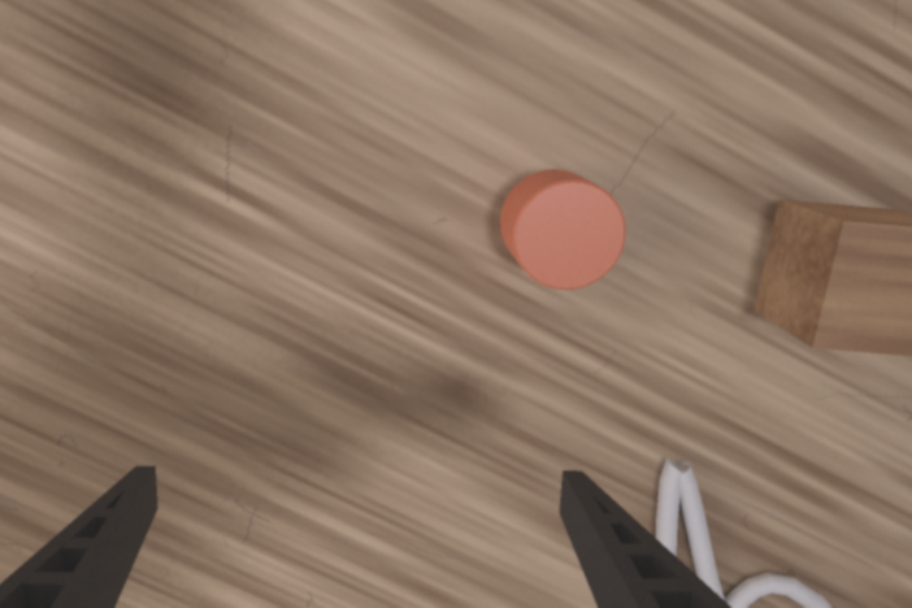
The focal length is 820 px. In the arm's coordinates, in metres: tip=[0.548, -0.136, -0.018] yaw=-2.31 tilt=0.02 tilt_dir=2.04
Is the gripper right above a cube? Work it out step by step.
Cube: at (841, 277)
Spot straight below the gripper: (361, 367)
Gap right in the picture ≈ 0.111 m
Gap up in the picture ≈ 0.037 m
Picture right, in the arm's axes = (cos(yaw), sin(yaw)) = (cos(-2.31), sin(-2.31)) = (-0.674, -0.739)
Picture up, in the arm's axes = (-sin(yaw), cos(yaw)) = (0.739, -0.674)
Move = gap right × picture right + gap up × picture up = 0.111 × (-0.674, -0.739) + 0.037 × (0.739, -0.674) = (-0.047, -0.107) m
Goal = tip + move = (0.548, -0.136) + (-0.047, -0.107) = (0.501, -0.243) m
Distance to move = √((-0.047)² + (-0.107)²) = 0.117 m
Lined up (within 0.02 m)? 0.117 ≥ 0.02, so no
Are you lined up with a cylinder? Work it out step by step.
Cylinder: at (563, 229)
Spot straight below the gripper: (361, 367)
Gap right in the picture ≈ 0.048 m
Gap up in the picture ≈ 0.045 m
Picture right, in the arm's axes = (cos(yaw), sin(yaw)) = (cos(-2.31), sin(-2.31)) = (-0.674, -0.739)
Picture up, in the arm's axes = (-sin(yaw), cos(yaw)) = (0.739, -0.674)
Move = gap right × picture right + gap up × picture up = 0.048 × (-0.674, -0.739) + 0.045 × (0.739, -0.674) = (0.001, -0.066) m
Goal = tip + move = (0.548, -0.136) + (0.001, -0.066) = (0.549, -0.202) m
Distance to move = √(0.001² + (-0.066)²) = 0.066 m
Lined up (within 0.02 m)? 0.066 ≥ 0.02, so no
